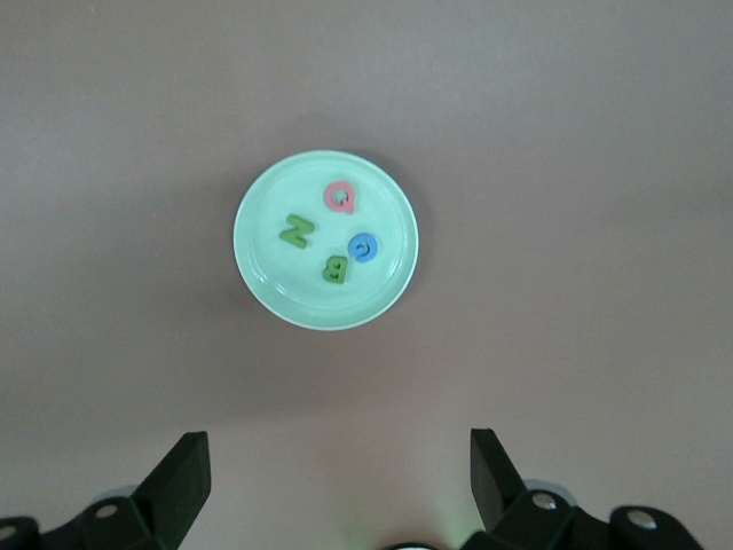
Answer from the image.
Input: whats the distance gripper tips -> the mint green plate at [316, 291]
No need to be exact. Write numbers in words.
Output: Three hundred fifty-five millimetres.
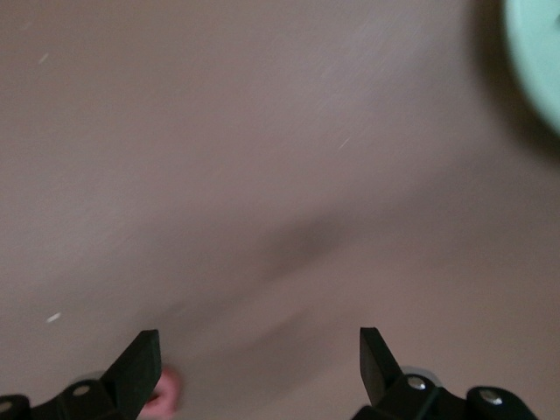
Input: whats the distance gripper tips -> the mint green plate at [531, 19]
No need to be exact. Write numbers in words.
Output: Two hundred thirty-six millimetres.
